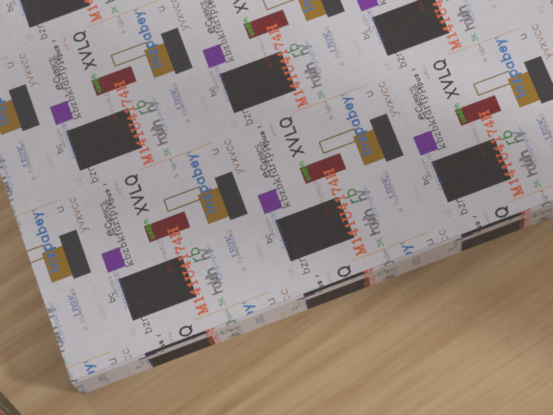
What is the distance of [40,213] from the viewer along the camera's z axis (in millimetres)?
714

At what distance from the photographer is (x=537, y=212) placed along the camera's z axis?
27.75 inches

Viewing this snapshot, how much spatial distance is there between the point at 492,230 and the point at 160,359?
0.425ft

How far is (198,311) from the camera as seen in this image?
0.70m

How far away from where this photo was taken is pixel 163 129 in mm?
719

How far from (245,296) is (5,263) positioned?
9.7 cm

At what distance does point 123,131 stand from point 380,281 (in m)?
0.11

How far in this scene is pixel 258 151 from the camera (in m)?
0.71

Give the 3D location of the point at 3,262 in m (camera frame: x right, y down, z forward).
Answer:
(-0.103, 0.021, 0.732)

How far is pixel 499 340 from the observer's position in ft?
2.33

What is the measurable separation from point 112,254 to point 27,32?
0.309 feet

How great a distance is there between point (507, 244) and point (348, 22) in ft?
0.33

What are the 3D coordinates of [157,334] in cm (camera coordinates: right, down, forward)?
(-4.3, 4.5, 69.8)

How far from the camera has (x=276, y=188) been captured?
71.0cm

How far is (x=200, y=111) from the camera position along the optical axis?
720mm

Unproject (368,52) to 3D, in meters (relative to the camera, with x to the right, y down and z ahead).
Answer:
(0.034, -0.058, 0.722)

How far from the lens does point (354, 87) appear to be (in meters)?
0.72

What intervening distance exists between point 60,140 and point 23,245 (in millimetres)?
43
